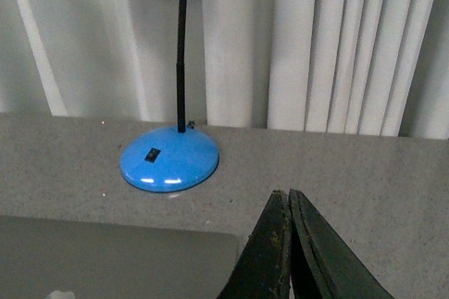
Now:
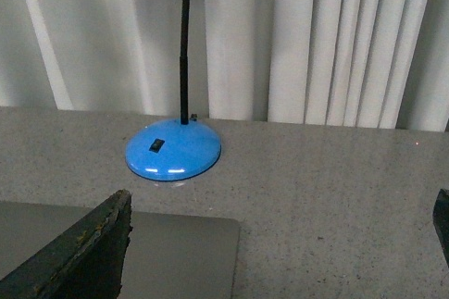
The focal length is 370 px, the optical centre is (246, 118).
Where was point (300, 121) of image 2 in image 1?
[300, 129]
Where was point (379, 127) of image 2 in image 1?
[381, 135]
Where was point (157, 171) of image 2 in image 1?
[153, 182]
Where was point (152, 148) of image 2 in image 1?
[147, 158]
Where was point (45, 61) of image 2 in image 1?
[39, 66]
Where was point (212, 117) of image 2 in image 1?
[210, 124]
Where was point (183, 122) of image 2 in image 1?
[180, 130]
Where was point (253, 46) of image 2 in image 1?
[252, 52]
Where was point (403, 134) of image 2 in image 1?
[406, 142]
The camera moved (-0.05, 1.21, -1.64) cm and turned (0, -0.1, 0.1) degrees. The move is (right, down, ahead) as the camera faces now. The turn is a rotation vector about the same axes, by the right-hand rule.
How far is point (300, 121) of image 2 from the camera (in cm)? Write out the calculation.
In image 1: (300, 129)
Lens distortion: small
Corrected for the turn = (300, 129) rotated by (0, 0.1, -0.1) degrees = (301, 129)
Parallax in y = 129 - 121 = 8 px, too small to triangulate
Estimated depth ~ 62.9 cm
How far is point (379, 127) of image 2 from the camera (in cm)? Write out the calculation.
In image 1: (381, 135)
Lens distortion: small
Corrected for the turn = (381, 135) rotated by (0, 0.1, -0.1) degrees = (382, 135)
Parallax in y = 135 - 127 = 8 px, too small to triangulate
Estimated depth ~ 62.0 cm
